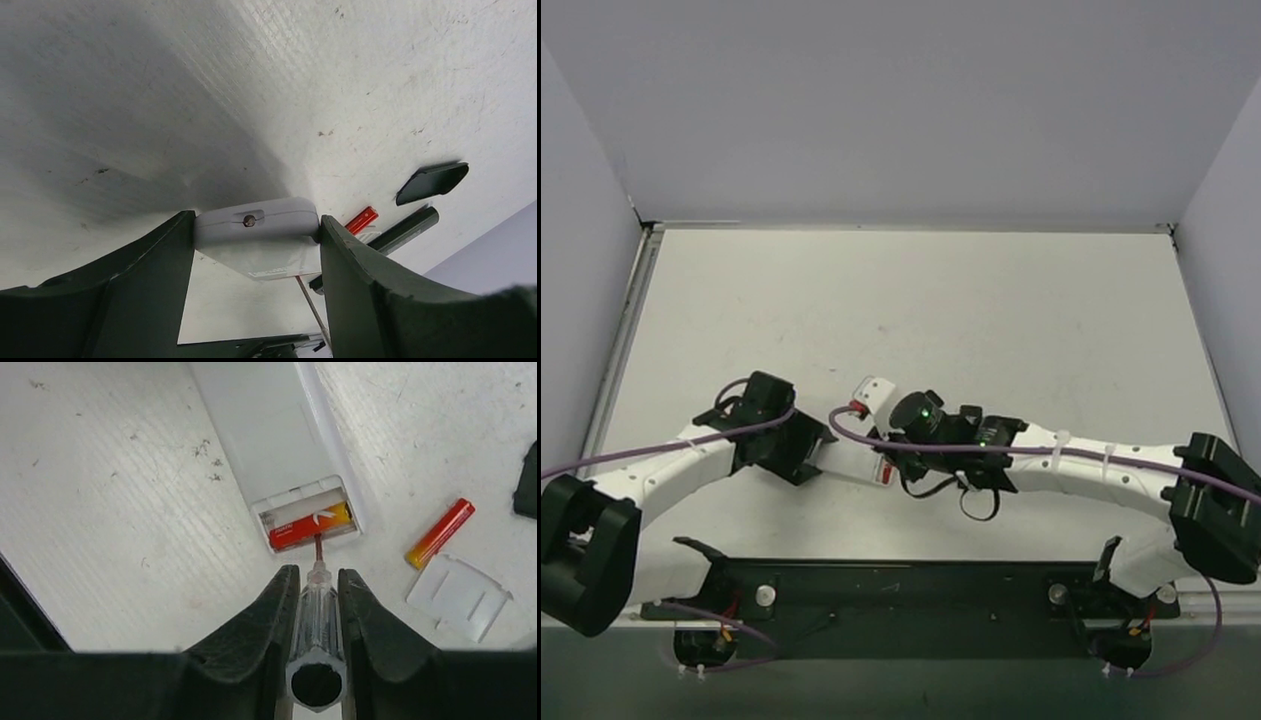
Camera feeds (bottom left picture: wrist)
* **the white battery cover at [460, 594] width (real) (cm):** 4.7
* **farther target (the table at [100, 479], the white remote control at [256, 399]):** table
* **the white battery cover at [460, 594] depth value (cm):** 24.0
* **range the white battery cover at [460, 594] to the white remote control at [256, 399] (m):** 0.144
